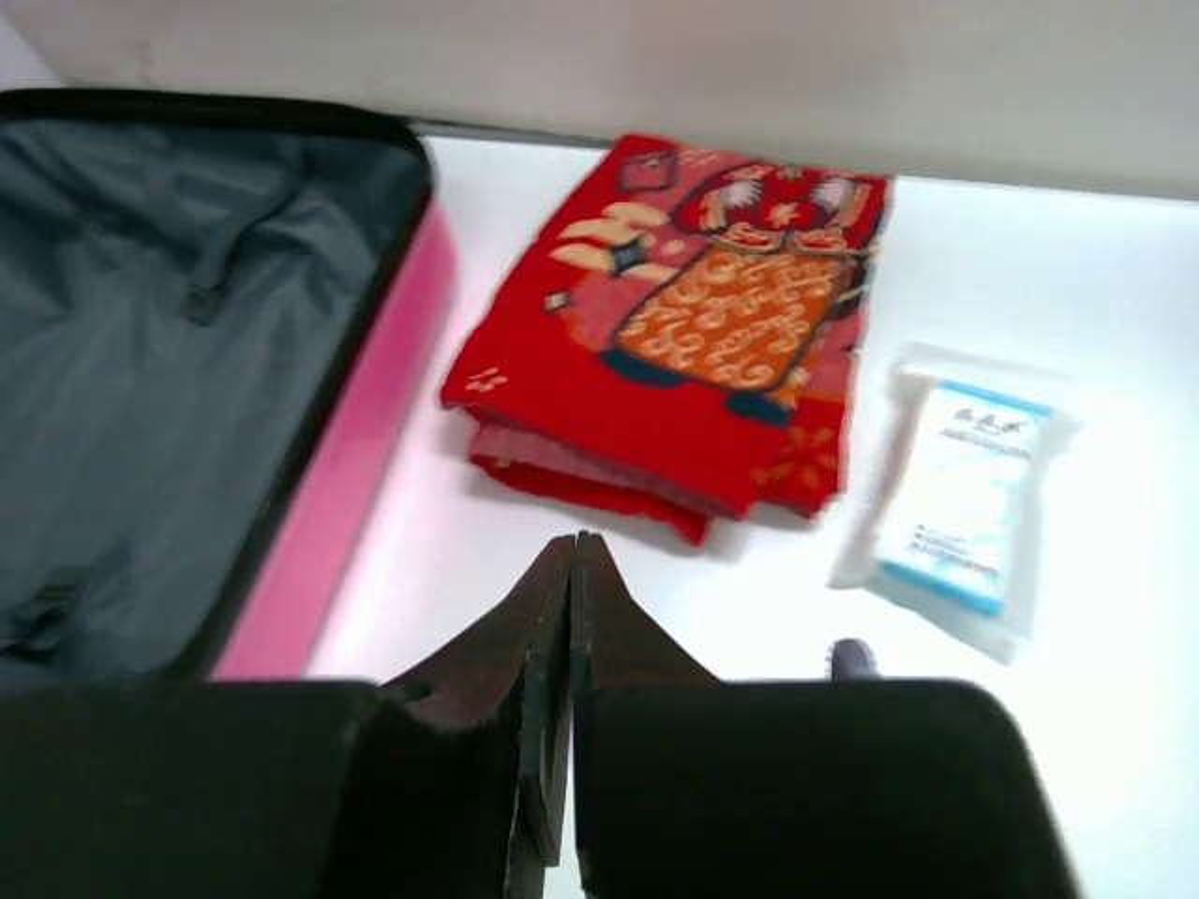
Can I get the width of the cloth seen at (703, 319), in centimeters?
23.2 cm.
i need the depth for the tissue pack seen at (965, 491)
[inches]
15.6 in.
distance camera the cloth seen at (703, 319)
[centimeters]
45.9 cm.
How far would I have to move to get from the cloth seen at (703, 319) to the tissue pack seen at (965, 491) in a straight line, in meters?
0.180 m.
